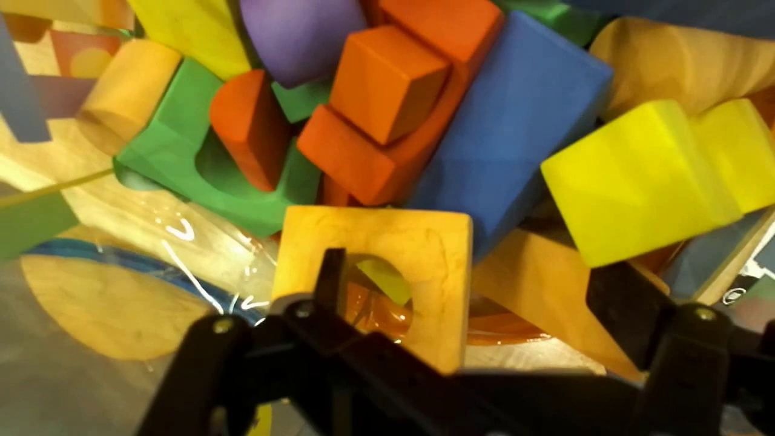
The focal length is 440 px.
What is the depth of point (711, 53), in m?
0.139
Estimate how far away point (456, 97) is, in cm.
15.1
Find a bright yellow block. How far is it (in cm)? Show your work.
Pixel: (642, 194)
Opposite edges: (607, 125), (667, 244)
Span in the image = √((667 - 607)² + (244 - 125)²) = 133 px
Physical span ≈ 3.6 cm
Distance = focal length × physical span / span in the image = 440 × 3.6 / 133 = 11.9 cm
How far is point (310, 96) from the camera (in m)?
0.181
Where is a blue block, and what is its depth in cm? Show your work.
Pixel: (534, 103)
Opposite edges: (471, 215), (568, 41)
Span in the image = √((568 - 471)² + (215 - 41)²) = 199 px
Physical span ≈ 6.9 cm
Distance = focal length × physical span / span in the image = 440 × 6.9 / 199 = 15.3 cm
